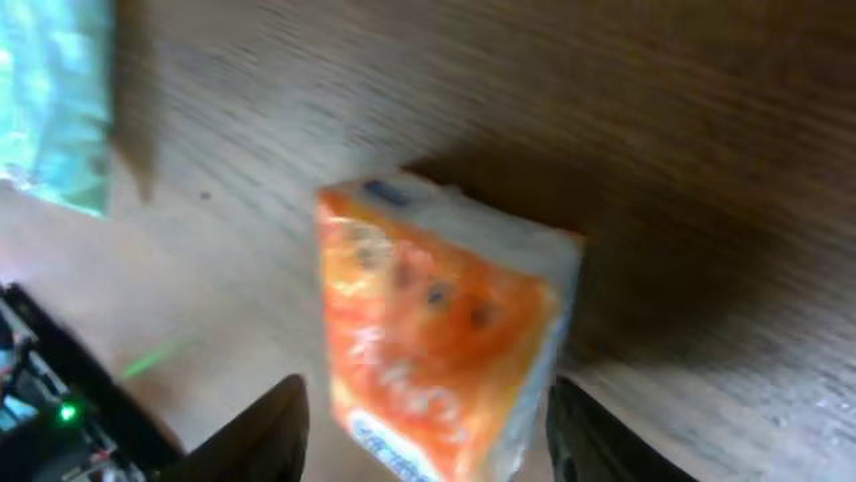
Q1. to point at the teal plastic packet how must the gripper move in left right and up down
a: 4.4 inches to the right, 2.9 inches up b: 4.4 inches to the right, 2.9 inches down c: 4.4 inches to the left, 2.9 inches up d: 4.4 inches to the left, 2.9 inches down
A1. c

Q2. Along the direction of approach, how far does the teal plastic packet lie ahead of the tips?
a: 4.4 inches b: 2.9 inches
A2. b

